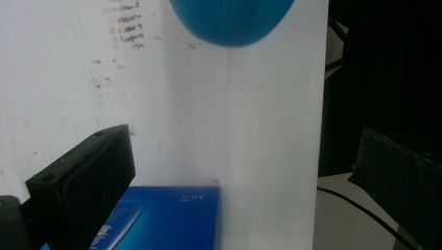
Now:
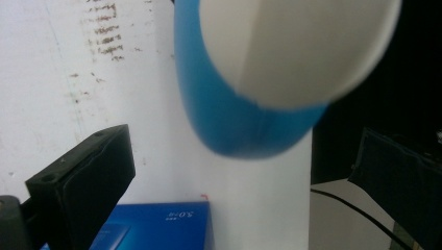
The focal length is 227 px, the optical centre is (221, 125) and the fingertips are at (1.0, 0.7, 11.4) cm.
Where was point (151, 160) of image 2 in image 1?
[165, 145]
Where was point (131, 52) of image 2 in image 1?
[151, 41]
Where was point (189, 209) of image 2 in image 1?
[200, 193]
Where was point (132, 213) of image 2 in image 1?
[148, 192]
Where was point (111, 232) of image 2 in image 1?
[127, 210]
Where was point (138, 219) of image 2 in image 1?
[152, 198]
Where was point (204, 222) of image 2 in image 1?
[214, 209]
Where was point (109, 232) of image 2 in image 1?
[126, 210]
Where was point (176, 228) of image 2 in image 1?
[189, 209]
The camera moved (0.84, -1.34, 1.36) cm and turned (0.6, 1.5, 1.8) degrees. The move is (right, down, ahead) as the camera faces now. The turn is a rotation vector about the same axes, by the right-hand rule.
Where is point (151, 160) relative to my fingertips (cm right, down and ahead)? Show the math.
Same point in image 1: (165, 145)
Lens distortion: small
Corrected for the turn = (165, 145) rotated by (-0.6, -1.5, -1.8) degrees = (159, 149)
Parallax in y = 149 - 160 = -11 px
Pixels from centre = 149 - 125 = 24 px
Depth = (focal length · move down - pixels from centre · move ahead) / parallax = (227 · (-1.34) - 24 · 1.36) / (-11) = (-304.18 - 32.64) / (-11) = -336.82 / (-11) = 30.6 cm
Right of the camera = (x - centre x) · depth / focal length = (151 - 221) · 30.6 / 227 = -9.4 cm
Down from the camera = (y - centre y) · depth / focal length = (160 - 125) · 30.6 / 227 = 4.7 cm
Offset = (right, down, depth) - fingertips = (-9.4, 4.7, 30.6) - (1.0, 0.7, 11.4) = (-10.4, 4.0, 19.2) cm
If I closed now, would that point be between the fingertips? no
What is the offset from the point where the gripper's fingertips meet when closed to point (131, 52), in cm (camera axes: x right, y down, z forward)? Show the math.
Same point in image 1: (151, 41)
Lens distortion: small
Corrected for the turn = (151, 41) rotated by (-0.6, -1.5, -1.8) degrees = (142, 45)
Parallax in x = 142 - 131 = 11 px
Pixels from centre = 142 - 221 = -79 px
Depth = (focal length · move right - pixels from centre · move ahead) / parallax = (227 · 0.84 - (-79) · 1.36) / 11 = (190.68 - (-107.44)) / 11 = 298.12 / 11 = 27.1 cm
Right of the camera = (x - centre x) · depth / focal length = (131 - 221) · 27.1 / 227 = -10.7 cm
Down from the camera = (y - centre y) · depth / focal length = (52 - 125) · 27.1 / 227 = -8.7 cm
Offset = (right, down, depth) - fingertips = (-10.7, -8.7, 27.1) - (1.0, 0.7, 11.4) = (-11.7, -9.4, 15.7) cm
If I closed now, would that point be between the fingertips? no
